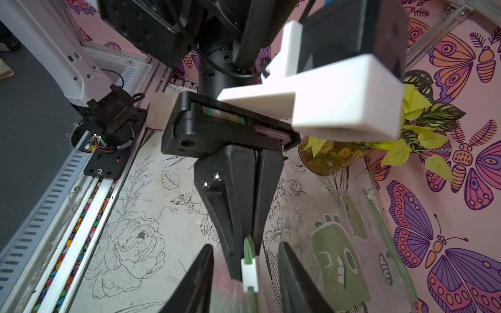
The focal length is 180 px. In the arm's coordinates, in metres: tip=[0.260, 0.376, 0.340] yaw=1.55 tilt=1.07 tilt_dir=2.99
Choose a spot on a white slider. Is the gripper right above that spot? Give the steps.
White slider: at (249, 273)
Spot straight below the gripper: (242, 256)
Error right in the picture ≈ 0.003 m
Error up in the picture ≈ -0.008 m
Picture right, in the arm's axes = (cos(yaw), sin(yaw)) = (cos(1.55), sin(1.55)) = (0.021, 1.000)
Picture up, in the arm's axes = (-sin(yaw), cos(yaw)) = (-1.000, 0.021)
Move = error right × picture right + error up × picture up = 0.003 × (0.021, 1.000) + (-0.008) × (-1.000, 0.021) = (0.008, 0.003) m
Target = tip + move = (0.260, 0.376) + (0.008, 0.003) = (0.268, 0.379) m
Length of the move = √(0.008² + 0.003²) = 0.009 m
Lined up (within 0.02 m)? 0.009 < 0.02, so yes
